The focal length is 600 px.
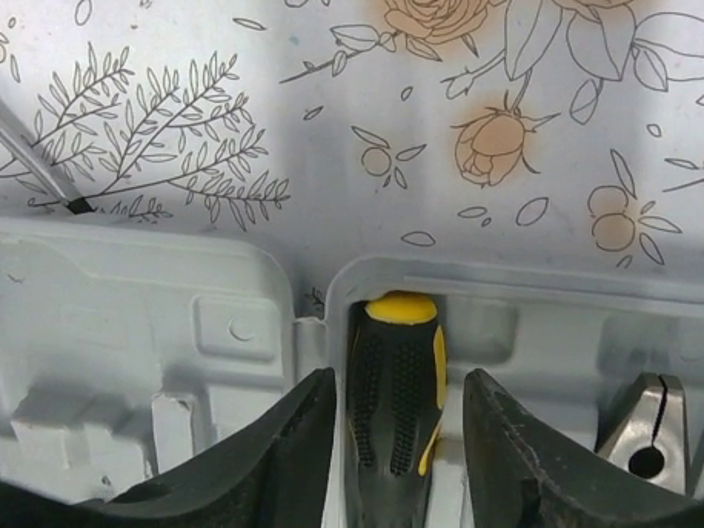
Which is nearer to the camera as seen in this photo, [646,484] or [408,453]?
[646,484]

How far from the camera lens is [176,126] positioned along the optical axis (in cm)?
17.1

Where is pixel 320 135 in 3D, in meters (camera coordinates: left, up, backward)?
(0.008, 0.033, -0.162)

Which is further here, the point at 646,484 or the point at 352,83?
the point at 352,83

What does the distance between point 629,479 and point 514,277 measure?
6.6 centimetres

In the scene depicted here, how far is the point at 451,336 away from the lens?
159 millimetres

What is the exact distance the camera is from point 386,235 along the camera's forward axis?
0.165m

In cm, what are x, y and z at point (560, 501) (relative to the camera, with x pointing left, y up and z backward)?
(-2.4, -2.7, -6.5)

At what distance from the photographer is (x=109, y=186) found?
0.596ft

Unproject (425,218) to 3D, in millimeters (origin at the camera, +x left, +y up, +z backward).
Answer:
(-20, 12, -161)

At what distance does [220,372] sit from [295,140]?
7.3 centimetres

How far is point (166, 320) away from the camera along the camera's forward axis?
0.604 feet

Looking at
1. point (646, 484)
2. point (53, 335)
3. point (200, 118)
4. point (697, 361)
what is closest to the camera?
point (646, 484)

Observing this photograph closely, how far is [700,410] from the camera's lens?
5.63 inches

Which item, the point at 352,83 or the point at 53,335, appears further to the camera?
the point at 53,335

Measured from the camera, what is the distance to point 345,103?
0.158m

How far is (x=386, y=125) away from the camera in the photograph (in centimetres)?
15.7

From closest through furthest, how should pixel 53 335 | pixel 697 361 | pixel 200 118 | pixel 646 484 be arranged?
pixel 646 484 → pixel 697 361 → pixel 200 118 → pixel 53 335

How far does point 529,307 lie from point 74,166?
5.32 inches

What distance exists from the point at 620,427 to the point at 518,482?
0.080 m

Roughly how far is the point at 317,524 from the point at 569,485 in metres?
0.062

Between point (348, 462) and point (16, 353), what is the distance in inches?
4.65

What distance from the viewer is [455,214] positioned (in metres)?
0.159
